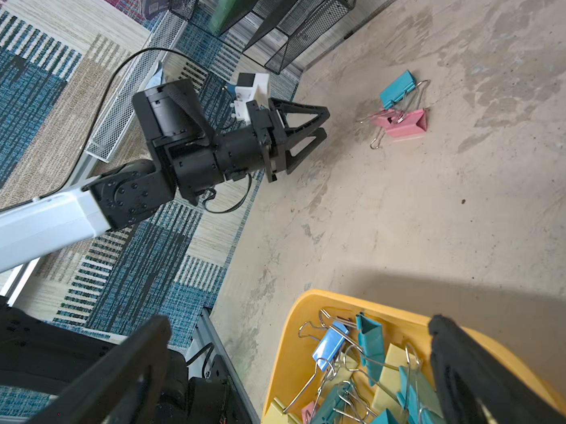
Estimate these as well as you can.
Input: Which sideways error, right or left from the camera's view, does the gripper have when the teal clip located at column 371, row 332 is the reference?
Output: Left
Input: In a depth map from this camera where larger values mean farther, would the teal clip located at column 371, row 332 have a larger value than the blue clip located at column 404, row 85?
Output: No
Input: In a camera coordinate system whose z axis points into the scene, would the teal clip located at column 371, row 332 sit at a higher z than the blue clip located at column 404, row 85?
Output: No
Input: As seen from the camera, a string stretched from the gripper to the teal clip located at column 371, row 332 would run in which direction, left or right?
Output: Right
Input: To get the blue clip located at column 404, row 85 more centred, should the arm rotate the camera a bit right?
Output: Yes
